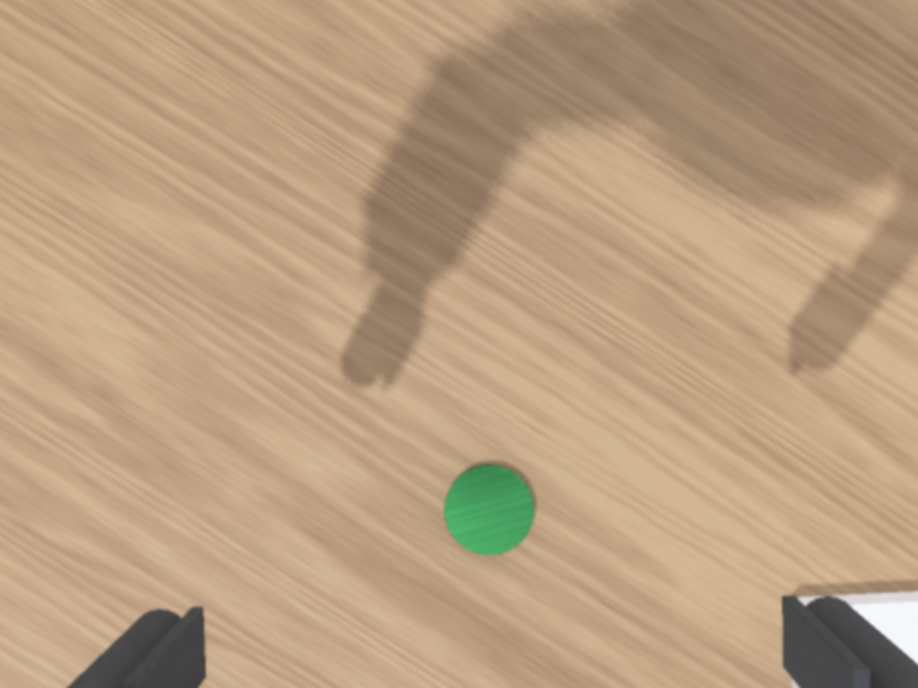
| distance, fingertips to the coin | 6.4 cm |
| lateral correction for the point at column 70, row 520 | Left: 11.3 cm |
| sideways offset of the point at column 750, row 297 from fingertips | Right: 7.0 cm |
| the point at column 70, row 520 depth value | 18.7 cm |
